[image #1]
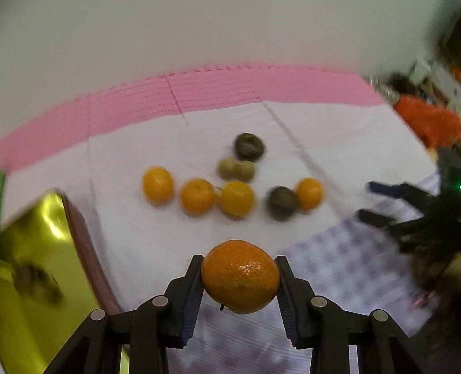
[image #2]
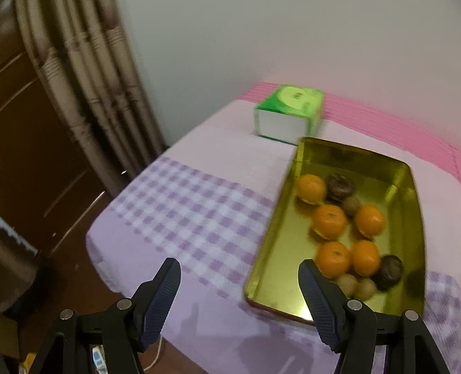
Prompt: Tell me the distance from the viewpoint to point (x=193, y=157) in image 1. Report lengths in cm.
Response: 28.7

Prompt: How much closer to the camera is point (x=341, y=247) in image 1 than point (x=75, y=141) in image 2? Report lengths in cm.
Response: 53.6

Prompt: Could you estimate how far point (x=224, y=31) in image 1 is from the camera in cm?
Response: 36.2

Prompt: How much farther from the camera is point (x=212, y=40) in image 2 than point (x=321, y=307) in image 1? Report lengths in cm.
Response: 49.8

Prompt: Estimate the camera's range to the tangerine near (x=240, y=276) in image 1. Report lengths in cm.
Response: 8.9

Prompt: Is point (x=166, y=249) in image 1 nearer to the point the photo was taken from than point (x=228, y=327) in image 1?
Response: No.

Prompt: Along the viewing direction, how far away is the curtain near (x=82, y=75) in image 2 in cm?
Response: 64.6

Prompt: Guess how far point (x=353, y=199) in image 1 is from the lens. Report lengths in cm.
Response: 28.4

